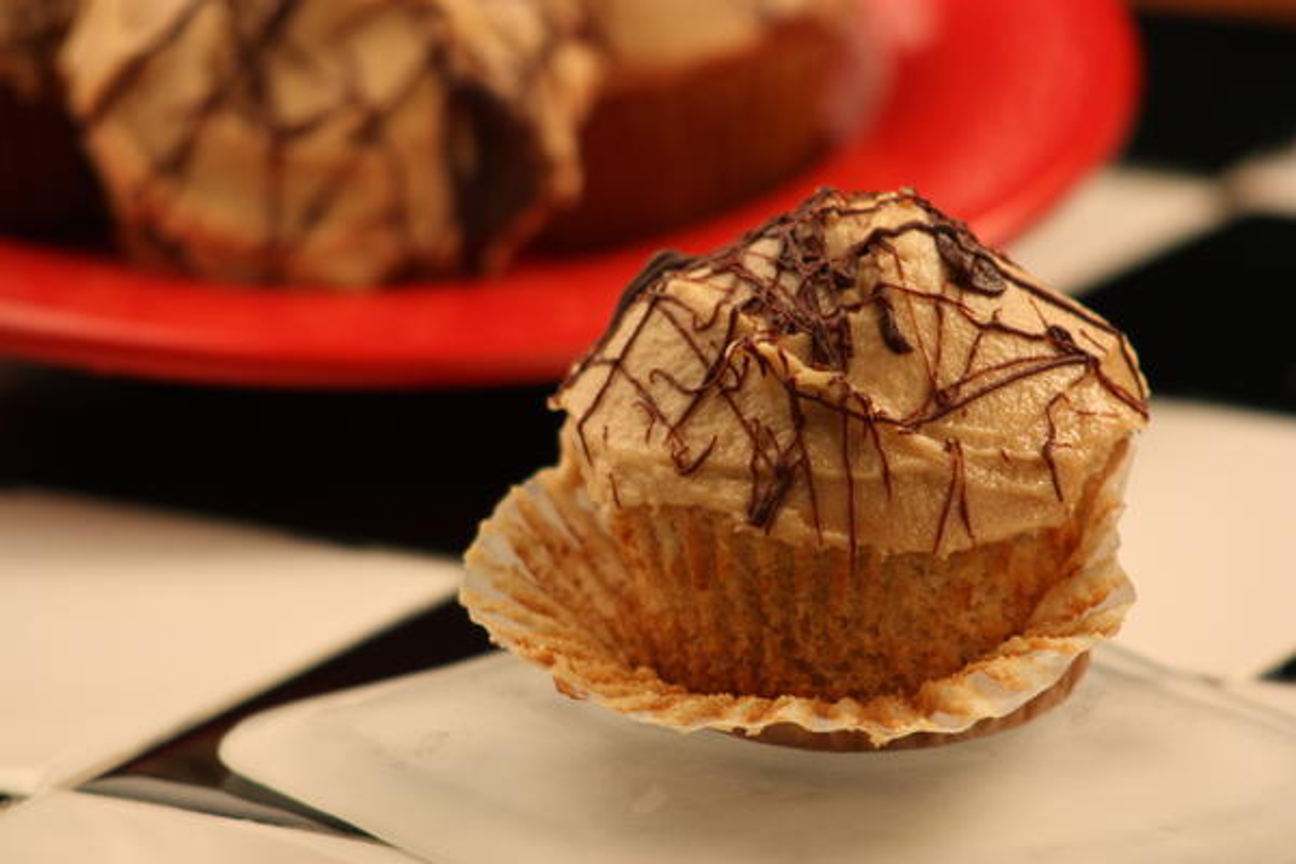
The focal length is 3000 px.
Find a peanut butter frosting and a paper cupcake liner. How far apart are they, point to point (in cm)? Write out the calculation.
Peanut butter frosting: at (852, 385), depth ~ 33.0 cm
Paper cupcake liner: at (603, 599), depth ~ 36.0 cm
Gap across the image ~ 3.7 cm
Depth gap = 36.0 - 33.0 = 3.0 cm
Total distance = sqrt(gap across the image**2 + depth gap**2) = sqrt(3.7**2 + 3.0**2) = 4.8 cm
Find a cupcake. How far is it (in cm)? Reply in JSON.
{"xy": [824, 489], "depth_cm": 32.9}
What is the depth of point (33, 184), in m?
0.494
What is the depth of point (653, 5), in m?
0.484
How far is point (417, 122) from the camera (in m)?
0.462
